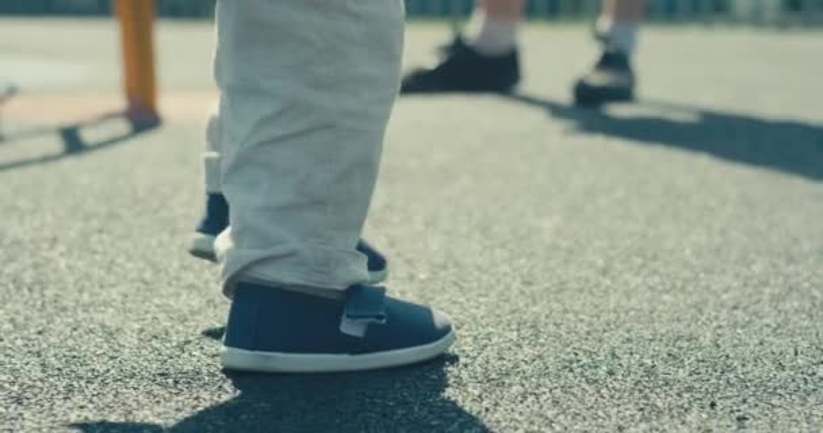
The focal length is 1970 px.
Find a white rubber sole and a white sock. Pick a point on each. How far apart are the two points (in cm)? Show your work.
White rubber sole: at (329, 359), depth ~ 145.9 cm
White sock: at (492, 35), depth ~ 333.9 cm
Offset in the image plane ~ 45.6 cm
Depth offset = 333.9 - 145.9 = 188.0 cm
Total distance = sqrt(offset in the image plane**2 + depth offset**2) = sqrt(45.6**2 + 188.0**2) = 193.5 cm
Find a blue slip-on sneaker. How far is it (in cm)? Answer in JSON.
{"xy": [328, 330], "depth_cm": 145.9}
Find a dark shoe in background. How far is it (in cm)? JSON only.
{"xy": [466, 72], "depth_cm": 333.4}
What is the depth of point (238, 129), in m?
1.42
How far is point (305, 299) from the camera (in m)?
1.45
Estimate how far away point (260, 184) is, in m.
1.41
